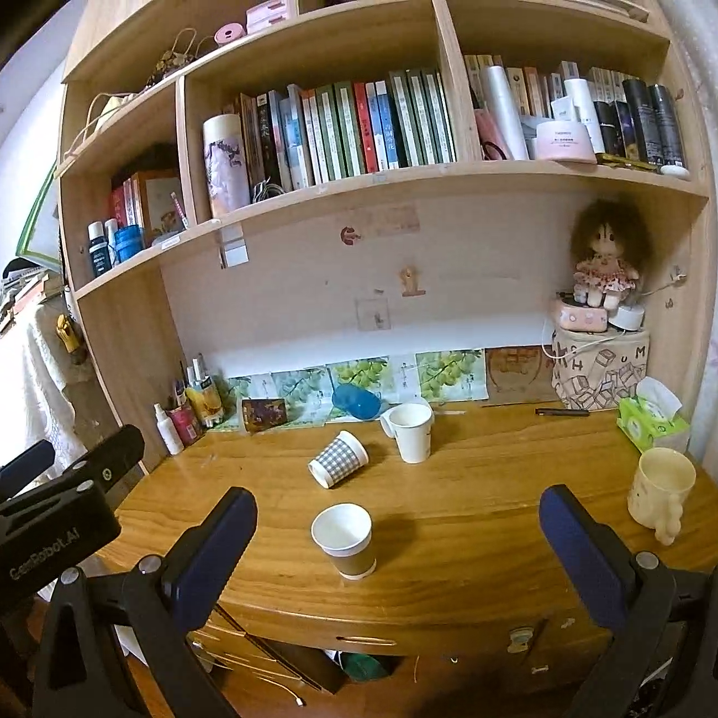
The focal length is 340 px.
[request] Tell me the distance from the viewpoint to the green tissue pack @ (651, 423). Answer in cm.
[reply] Close to 45.7cm.
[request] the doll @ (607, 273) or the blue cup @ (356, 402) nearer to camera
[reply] The doll is closer to the camera.
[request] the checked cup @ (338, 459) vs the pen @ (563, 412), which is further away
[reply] That's the pen.
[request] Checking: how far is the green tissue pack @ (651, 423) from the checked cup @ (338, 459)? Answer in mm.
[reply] Approximately 534mm.
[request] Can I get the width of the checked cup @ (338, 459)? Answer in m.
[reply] Roughly 0.062m.
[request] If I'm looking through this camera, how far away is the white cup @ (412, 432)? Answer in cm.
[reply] Maybe 55.3cm.
